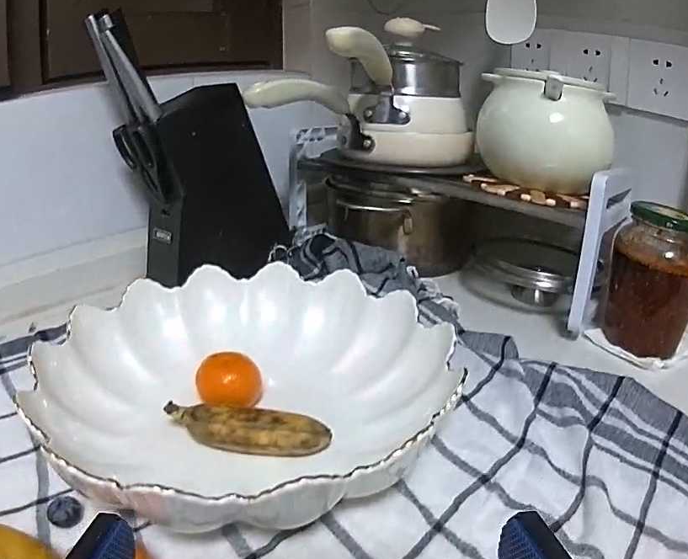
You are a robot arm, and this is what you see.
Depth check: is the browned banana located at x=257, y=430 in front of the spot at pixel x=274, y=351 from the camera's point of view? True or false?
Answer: true
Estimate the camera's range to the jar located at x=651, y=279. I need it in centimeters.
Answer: 43.6 centimeters
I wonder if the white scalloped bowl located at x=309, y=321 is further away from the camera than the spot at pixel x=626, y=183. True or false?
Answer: false
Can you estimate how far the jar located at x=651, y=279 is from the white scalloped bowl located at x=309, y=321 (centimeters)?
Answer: 32.5 centimeters
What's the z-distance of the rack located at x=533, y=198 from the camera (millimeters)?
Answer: 499 millimeters
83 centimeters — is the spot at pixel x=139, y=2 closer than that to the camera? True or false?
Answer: true
